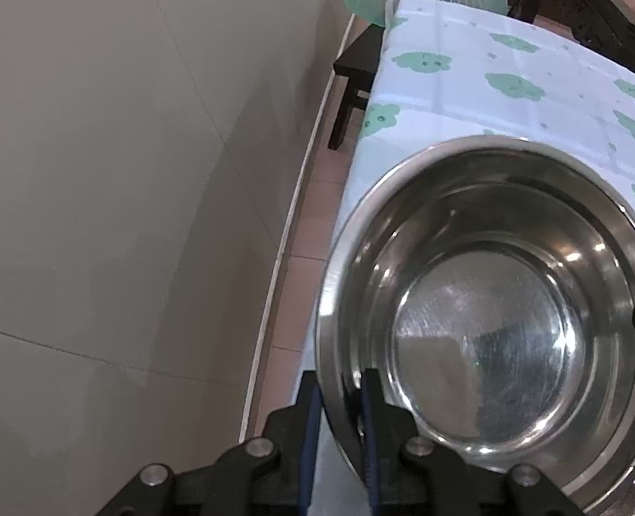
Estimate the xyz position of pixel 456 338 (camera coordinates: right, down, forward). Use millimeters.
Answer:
(71, 41, 163)

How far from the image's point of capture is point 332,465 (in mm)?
202

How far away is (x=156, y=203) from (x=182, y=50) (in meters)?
0.22

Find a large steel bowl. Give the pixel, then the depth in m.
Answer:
(486,312), 0.165 m

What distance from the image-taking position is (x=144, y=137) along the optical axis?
37.2cm

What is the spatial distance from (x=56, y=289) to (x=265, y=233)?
620 mm

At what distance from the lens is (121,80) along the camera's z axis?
30.3 centimetres

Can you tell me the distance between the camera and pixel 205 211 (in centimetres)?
55.4

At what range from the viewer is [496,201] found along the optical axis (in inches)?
6.29

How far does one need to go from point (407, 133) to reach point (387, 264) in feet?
0.62

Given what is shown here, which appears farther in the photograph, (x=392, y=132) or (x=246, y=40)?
(x=246, y=40)

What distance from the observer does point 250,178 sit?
720mm

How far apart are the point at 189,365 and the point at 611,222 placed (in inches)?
23.60

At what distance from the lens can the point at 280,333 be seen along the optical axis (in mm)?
1024

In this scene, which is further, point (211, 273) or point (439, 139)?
point (211, 273)

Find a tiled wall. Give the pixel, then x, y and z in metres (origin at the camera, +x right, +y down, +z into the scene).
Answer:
(97, 161), at (-0.232, -0.106, 0.302)

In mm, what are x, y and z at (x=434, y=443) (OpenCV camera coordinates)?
(28, 45, 72)

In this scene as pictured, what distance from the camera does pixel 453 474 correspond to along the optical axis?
6.0 centimetres

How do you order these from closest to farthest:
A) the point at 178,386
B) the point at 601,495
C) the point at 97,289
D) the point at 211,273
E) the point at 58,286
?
the point at 601,495 → the point at 58,286 → the point at 97,289 → the point at 178,386 → the point at 211,273
